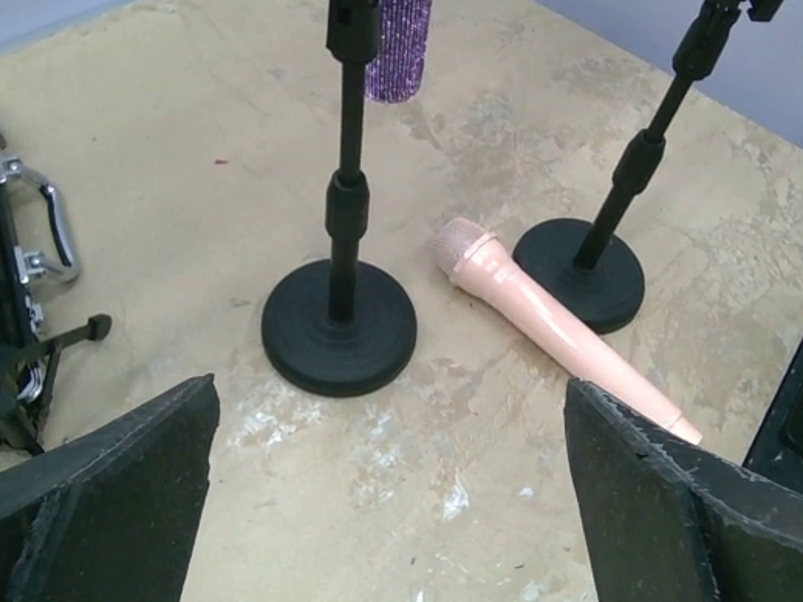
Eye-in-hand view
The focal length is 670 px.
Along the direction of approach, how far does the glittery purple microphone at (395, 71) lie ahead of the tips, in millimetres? About 227 millimetres, forward only.
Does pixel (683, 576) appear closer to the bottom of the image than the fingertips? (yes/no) Yes.
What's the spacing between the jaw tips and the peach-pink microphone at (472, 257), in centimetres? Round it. approx 34 centimetres
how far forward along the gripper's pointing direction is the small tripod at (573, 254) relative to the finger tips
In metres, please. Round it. About 0.29 metres.
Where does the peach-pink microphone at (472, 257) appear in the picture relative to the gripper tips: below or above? In the picture, the peach-pink microphone at (472, 257) is above the gripper tips.
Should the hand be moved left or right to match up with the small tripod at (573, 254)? Right, as far as I can tell.
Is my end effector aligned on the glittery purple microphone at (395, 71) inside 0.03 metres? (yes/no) No
